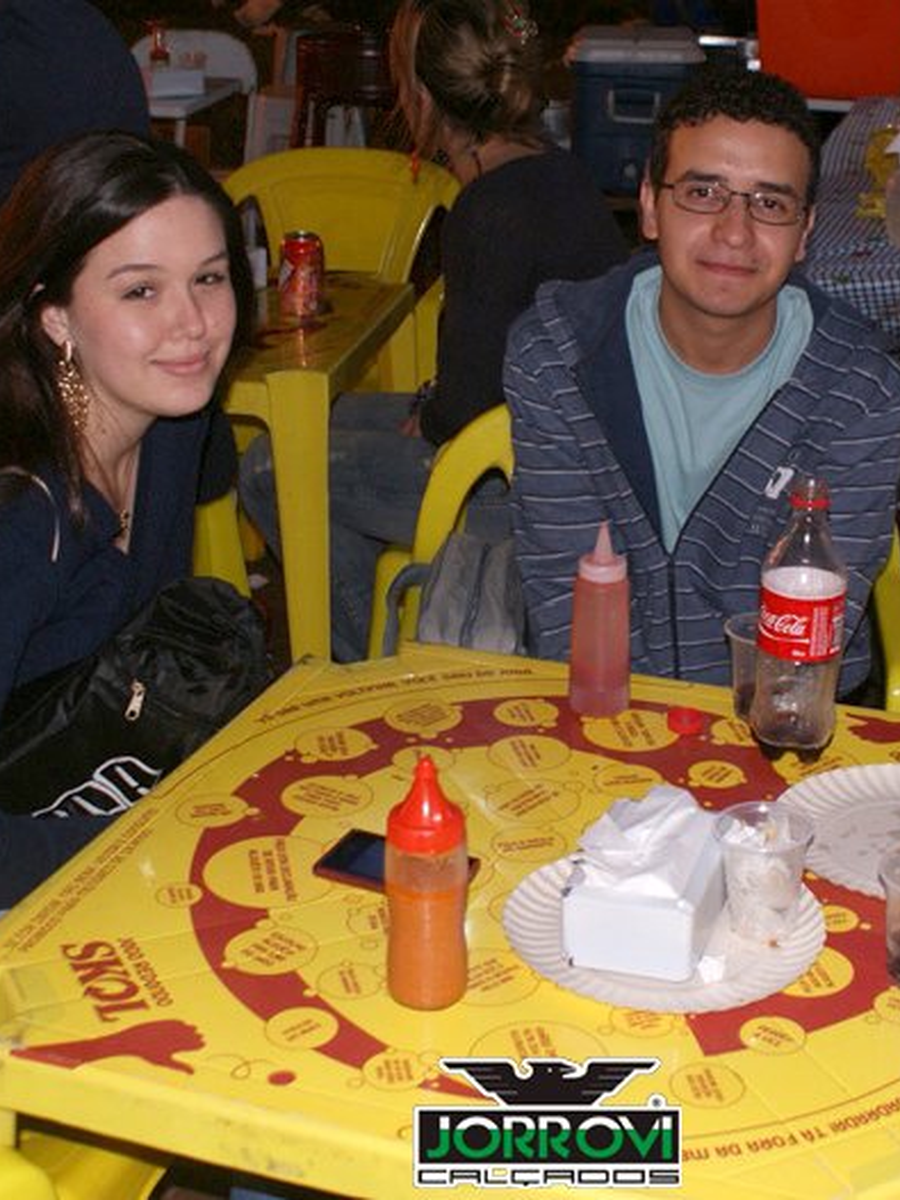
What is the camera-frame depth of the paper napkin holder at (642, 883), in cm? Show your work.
Edges: (663, 785), (664, 982)
Physical size parallel to the image plane ≈ 13.4 cm
Size in pixels = √((664 − 663)² + (982 − 785)²) = 197 px
Focal length ≈ 1950 px
Distance = focal length × physical size / size in pixels = 1950 × 13.4 / 197 = 132.6 cm
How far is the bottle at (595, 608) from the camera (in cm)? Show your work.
Edges: (599, 524), (599, 717)
Physical size parallel to the image plane ≈ 16.5 cm
Size in pixels = 717 − 524 = 193 px
Distance = focal length × physical size / size in pixels = 1950 × 16.5 / 193 = 166.7 cm
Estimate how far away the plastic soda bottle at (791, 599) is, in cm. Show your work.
Edges: (815, 477), (789, 752)
Physical size parallel to the image plane ≈ 22.3 cm
Size in pixels = √((815 − 789)² + (752 − 477)²) = 276 px
Distance = focal length × physical size / size in pixels = 1950 × 22.3 / 276 = 157.6 cm
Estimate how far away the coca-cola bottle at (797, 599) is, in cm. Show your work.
Edges: (815, 477), (789, 752)
Physical size parallel to the image plane ≈ 22.3 cm
Size in pixels = √((815 − 789)² + (752 − 477)²) = 276 px
Distance = focal length × physical size / size in pixels = 1950 × 22.3 / 276 = 157.6 cm
